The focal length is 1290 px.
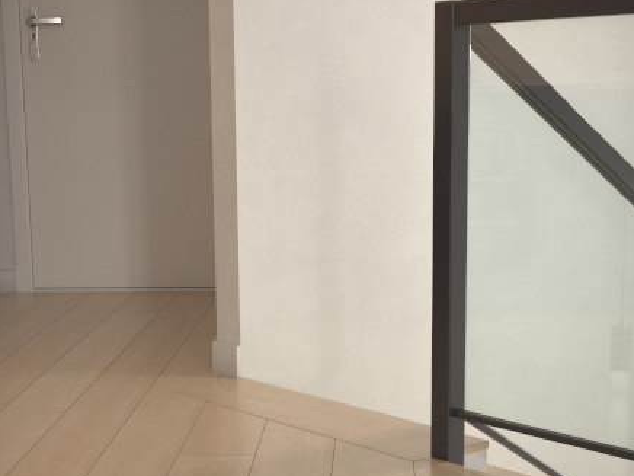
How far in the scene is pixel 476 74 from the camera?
2774 millimetres

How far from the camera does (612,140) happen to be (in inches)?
100.0

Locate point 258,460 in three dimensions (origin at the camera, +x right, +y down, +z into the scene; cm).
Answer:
(-13, 51, 290)

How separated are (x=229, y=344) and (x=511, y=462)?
1.37 m

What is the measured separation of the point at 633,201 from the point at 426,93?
67.3 inches

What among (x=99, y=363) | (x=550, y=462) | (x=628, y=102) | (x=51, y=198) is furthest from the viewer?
(x=51, y=198)

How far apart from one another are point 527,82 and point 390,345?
162 cm

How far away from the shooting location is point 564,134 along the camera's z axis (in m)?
2.62

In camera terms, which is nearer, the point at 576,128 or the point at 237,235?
the point at 576,128

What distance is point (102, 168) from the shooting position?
5294 millimetres

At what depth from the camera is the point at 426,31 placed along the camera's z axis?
13.6 ft

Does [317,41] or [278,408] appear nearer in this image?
[278,408]

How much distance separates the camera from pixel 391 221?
162 inches

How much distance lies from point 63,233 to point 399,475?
287cm

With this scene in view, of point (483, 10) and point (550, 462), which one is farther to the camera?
point (550, 462)

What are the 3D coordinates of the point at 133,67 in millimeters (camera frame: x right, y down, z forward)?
(-746, -687, 5239)

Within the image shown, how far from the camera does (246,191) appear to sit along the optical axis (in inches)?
146

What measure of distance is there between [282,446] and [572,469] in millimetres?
753

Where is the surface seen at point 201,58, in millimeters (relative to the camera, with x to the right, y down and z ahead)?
(-467, -716, 5224)

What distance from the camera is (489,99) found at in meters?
2.75

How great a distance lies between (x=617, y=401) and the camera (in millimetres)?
2578

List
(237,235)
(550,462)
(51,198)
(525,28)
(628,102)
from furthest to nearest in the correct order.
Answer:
(51,198) > (237,235) > (550,462) > (525,28) > (628,102)

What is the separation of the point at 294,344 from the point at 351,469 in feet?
3.47
